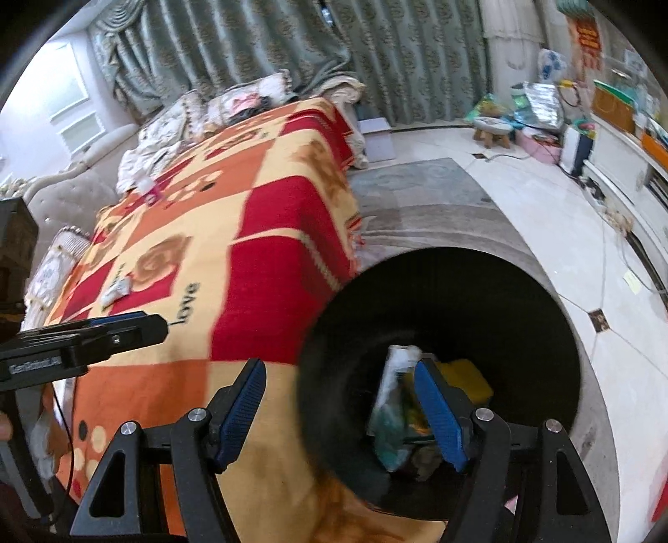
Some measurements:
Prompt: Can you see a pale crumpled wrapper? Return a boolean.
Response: true

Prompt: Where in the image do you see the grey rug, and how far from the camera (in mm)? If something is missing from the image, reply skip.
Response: (x=418, y=201), 1003 mm

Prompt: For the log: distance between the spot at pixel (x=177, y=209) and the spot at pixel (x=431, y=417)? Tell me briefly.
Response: Roughly 495 mm in a straight line.

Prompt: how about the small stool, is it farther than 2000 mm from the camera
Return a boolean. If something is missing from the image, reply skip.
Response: false

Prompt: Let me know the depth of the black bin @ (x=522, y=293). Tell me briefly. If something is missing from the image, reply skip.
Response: Maybe 166 mm.

